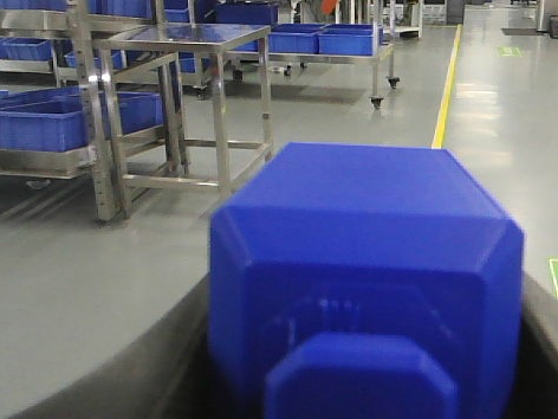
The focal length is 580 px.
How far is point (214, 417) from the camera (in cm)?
8.6
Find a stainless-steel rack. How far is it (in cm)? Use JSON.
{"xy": [84, 65], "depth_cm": 227.4}
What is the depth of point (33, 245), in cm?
233.2
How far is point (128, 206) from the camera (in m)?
2.56
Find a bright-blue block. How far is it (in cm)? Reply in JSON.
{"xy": [365, 290], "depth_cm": 7.6}
